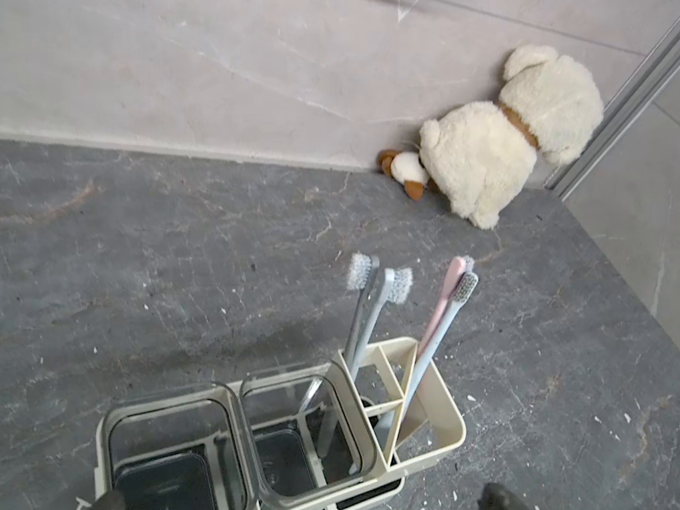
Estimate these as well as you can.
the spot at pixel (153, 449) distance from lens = 33.2 centimeters
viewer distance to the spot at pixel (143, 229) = 46.5 centimeters
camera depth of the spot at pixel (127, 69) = 50.1 centimeters
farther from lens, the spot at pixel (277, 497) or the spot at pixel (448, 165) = the spot at pixel (448, 165)
